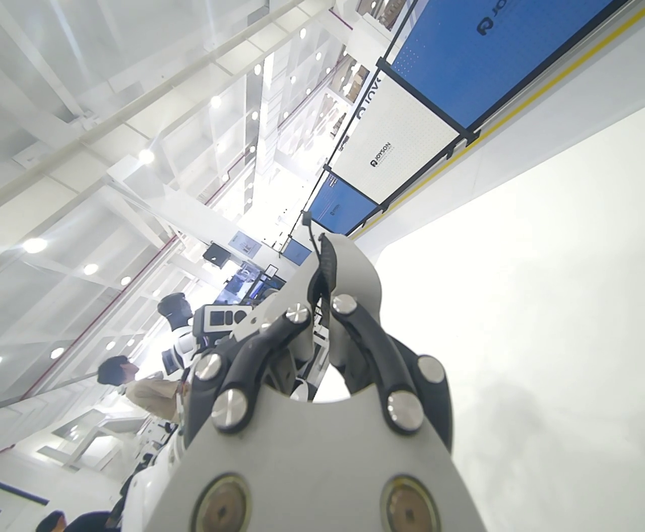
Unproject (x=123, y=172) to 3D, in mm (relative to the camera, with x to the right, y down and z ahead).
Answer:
(-2451, -880, 2563)

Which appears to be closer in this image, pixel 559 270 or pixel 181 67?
pixel 559 270

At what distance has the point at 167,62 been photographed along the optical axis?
3010 millimetres

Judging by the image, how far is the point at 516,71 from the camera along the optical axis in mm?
1558

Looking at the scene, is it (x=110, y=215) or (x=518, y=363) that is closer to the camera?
(x=518, y=363)

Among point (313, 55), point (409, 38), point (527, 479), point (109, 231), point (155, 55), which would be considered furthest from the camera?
point (313, 55)

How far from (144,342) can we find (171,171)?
3.681 m

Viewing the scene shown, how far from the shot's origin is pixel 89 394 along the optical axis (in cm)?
381.2

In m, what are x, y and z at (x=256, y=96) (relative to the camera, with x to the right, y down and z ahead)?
(-1.638, -3.036, 4.455)

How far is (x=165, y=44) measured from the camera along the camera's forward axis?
2.858 m

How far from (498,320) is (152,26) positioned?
170.32 inches

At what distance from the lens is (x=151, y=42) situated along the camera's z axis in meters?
2.719

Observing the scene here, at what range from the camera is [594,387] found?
0.616 feet

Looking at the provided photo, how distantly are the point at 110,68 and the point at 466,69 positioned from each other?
3654mm

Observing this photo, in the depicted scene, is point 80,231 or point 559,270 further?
point 80,231

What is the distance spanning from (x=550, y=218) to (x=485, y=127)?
7.303ft

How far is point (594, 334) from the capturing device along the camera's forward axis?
20.7 cm

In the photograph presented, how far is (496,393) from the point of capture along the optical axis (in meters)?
0.251

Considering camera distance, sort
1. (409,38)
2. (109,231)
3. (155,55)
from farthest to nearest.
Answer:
(109,231) > (155,55) > (409,38)

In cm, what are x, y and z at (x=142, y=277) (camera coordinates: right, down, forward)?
(-363.2, 52.2, 416.7)

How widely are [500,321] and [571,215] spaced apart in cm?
16.3

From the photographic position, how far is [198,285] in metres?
4.794

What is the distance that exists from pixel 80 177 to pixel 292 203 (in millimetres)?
3633
